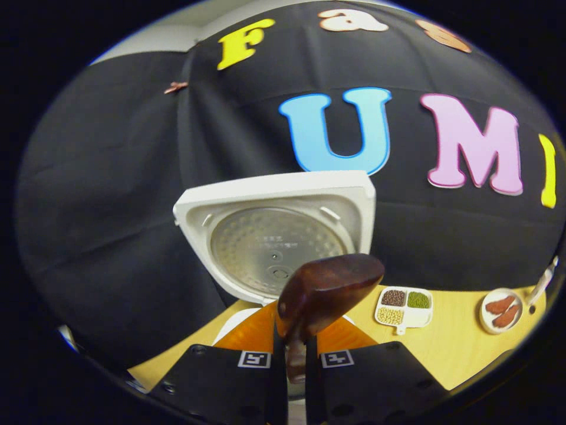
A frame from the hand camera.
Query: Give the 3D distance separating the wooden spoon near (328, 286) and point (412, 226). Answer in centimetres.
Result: 53.2
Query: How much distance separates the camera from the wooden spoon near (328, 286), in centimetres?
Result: 5.8
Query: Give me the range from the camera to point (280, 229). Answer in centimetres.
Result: 20.9
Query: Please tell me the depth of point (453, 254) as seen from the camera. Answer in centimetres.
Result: 40.0
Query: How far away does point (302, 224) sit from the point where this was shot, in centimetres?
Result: 20.0
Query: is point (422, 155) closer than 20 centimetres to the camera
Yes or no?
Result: no
